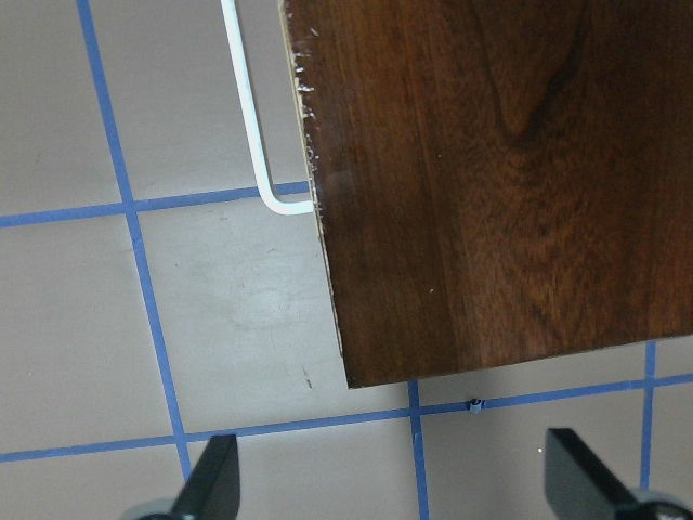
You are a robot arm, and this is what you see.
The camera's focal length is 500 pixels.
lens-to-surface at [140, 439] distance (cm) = 51.4
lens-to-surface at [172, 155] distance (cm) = 44.6
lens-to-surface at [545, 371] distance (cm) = 50.8
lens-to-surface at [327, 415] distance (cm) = 51.3
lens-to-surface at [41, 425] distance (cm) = 50.7
